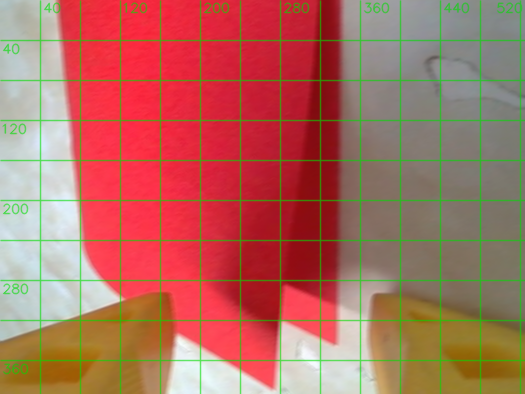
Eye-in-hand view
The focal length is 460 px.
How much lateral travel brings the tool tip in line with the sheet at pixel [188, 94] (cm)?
left 2.1
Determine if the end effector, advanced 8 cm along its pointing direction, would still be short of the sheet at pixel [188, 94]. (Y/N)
N
